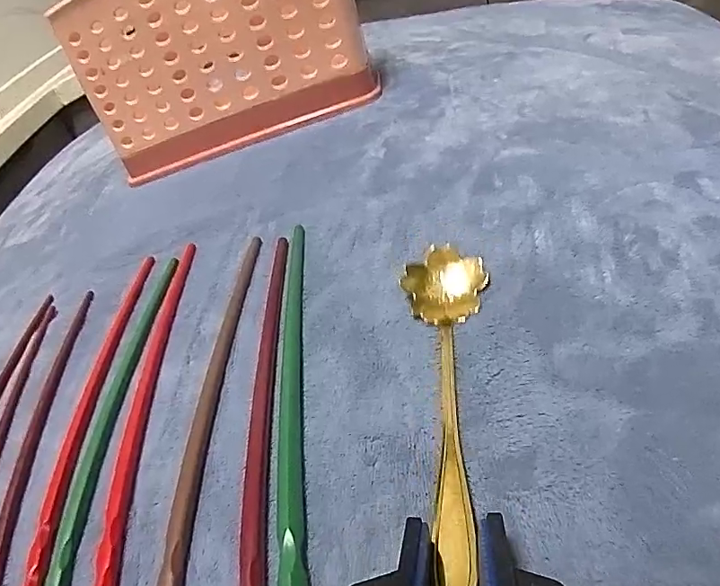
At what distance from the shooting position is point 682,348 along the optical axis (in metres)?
0.14

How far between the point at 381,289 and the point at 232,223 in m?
0.11

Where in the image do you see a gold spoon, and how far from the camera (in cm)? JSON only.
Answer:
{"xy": [449, 380], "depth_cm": 16.0}

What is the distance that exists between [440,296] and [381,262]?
0.113 feet

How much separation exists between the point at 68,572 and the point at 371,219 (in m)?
0.18

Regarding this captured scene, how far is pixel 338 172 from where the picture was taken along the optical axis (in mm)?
277

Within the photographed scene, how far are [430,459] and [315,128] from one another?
246mm

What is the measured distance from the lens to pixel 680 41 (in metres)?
0.32

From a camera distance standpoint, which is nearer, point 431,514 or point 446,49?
point 431,514

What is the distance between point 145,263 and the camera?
0.876 feet

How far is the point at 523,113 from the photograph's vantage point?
0.902ft

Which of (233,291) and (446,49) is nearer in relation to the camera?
(233,291)

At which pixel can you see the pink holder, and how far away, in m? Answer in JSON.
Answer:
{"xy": [218, 57], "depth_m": 0.314}

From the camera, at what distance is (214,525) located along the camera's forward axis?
149 millimetres

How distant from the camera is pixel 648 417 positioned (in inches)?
5.12

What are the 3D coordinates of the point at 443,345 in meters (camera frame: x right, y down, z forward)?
(0.026, 0.016, 0.171)

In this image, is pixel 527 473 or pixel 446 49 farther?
pixel 446 49

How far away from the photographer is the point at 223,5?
0.29m

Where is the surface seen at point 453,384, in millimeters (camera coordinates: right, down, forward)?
(27, 26, 158)
